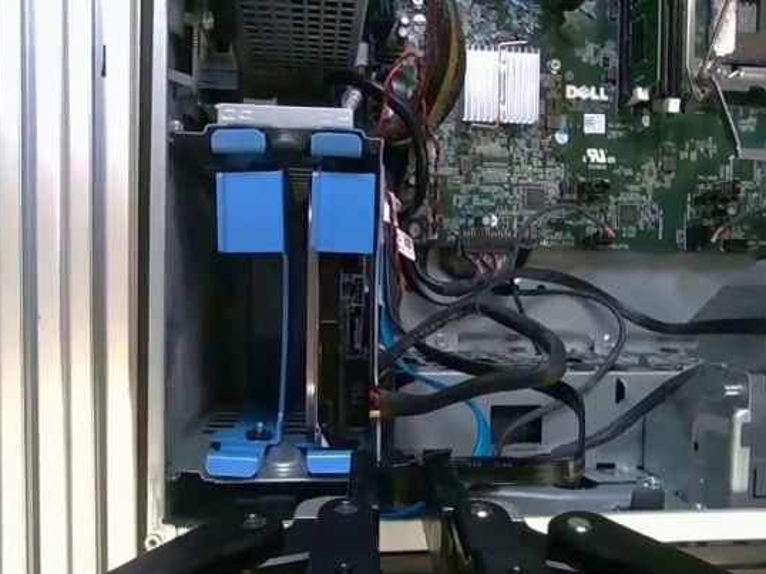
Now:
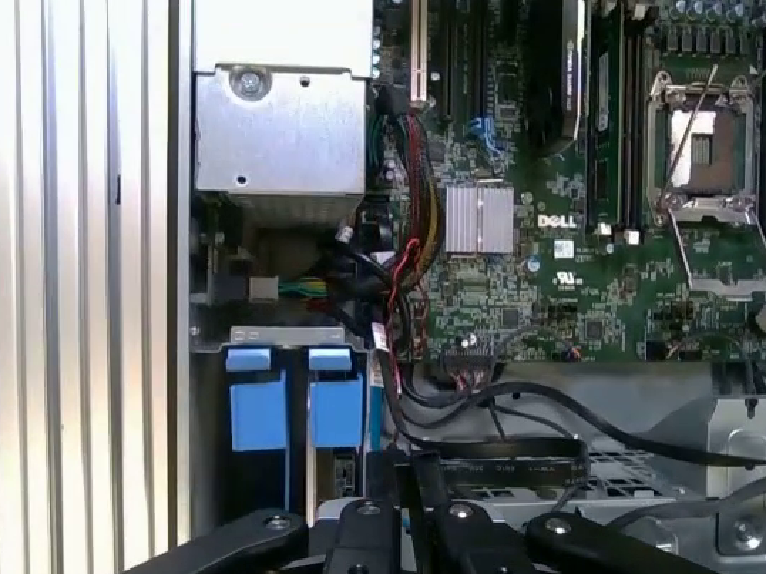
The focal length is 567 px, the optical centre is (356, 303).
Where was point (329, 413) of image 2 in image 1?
[334, 212]
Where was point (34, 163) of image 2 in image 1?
[11, 23]
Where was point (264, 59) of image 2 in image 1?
out of view
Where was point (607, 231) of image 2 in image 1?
[644, 96]
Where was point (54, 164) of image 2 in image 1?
[34, 25]
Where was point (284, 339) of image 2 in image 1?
[282, 122]
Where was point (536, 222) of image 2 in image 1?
[563, 93]
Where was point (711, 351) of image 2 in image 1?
[758, 241]
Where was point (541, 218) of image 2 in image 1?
[569, 89]
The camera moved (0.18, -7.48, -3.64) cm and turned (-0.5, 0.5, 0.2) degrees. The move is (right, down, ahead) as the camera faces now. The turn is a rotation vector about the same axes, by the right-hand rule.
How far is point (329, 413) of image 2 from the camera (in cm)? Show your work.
Match in image 1: (334, 212)
Lens distortion: small
Without the rotation = (334, 212) rotated by (0.5, -0.5, -0.2) degrees = (329, 207)
Parallax in y = 207 − 413 = -206 px
Pixels from centre = 207 − 303 = -96 px
Depth = (focal length × move down − pixels from centre × move ahead) / parallax = (567 × (-7.48) − (-96) × (-3.64)) / (-206) = (-4241.16 − 349.44) / (-206) = -4590.6 / (-206) = 22.3 cm
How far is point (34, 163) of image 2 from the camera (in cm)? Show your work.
Match in image 1: (11, 23)
Lens distortion: small
Without the rotation = (11, 23) rotated by (0.5, -0.5, -0.2) degrees = (2, 17)
Parallax in y = 17 − 163 = -146 px
Pixels from centre = 17 − 303 = -286 px
Depth = (focal length × move down − pixels from centre × move ahead) / parallax = (567 × (-7.48) − (-286) × (-3.64)) / (-146) = (-4241.16 − 1041.04) / (-146) = -5282.2 / (-146) = 36.2 cm
